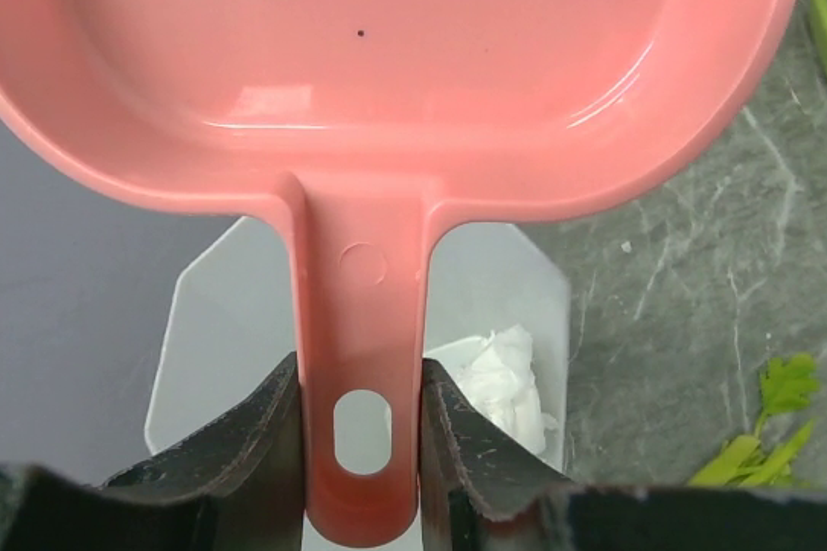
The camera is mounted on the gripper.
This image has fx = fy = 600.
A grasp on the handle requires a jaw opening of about 24 millimeters.
